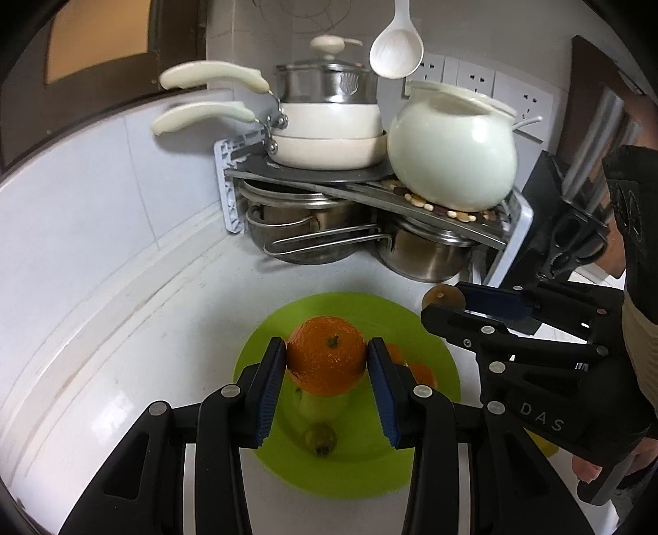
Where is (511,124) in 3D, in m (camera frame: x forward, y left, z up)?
(0.168, -0.187, 0.157)

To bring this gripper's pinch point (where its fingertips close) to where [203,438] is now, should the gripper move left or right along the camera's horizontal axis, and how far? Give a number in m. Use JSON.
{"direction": "left", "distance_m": 0.033}

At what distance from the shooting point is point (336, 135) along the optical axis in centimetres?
26.0

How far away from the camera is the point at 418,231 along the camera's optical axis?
29.5cm

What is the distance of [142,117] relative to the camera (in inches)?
7.76

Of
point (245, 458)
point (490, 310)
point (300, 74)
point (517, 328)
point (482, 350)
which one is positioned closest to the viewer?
point (482, 350)

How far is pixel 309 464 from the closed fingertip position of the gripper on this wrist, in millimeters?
121

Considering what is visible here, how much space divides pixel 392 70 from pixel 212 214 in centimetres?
34.0

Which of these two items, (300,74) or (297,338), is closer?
(297,338)

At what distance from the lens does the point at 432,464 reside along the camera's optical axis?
0.150ft

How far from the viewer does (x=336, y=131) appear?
0.258 metres

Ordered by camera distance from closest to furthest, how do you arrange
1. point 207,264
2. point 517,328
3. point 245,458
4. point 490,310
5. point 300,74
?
1. point 490,310
2. point 245,458
3. point 300,74
4. point 517,328
5. point 207,264

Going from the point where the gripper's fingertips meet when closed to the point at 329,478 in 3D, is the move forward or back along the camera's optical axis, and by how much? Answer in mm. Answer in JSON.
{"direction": "forward", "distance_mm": 25}

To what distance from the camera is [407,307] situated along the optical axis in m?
0.316

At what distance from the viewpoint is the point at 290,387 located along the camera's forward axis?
0.225 m

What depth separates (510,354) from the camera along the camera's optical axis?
83mm

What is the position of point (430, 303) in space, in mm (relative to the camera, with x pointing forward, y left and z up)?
(141, -62, -15)

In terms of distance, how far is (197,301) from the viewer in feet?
1.000

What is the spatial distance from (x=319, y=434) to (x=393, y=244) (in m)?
0.255

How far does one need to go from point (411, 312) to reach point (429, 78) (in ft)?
1.214

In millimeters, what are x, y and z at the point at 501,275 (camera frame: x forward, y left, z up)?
(229, -192, 5)

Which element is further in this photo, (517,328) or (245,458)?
(517,328)

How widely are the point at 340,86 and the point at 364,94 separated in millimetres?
35

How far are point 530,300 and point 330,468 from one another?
0.192 meters

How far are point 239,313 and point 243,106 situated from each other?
0.839 feet

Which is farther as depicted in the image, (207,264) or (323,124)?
(207,264)

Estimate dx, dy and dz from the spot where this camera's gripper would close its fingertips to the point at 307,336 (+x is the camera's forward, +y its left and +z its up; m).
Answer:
(-0.019, 0.008, 0.009)
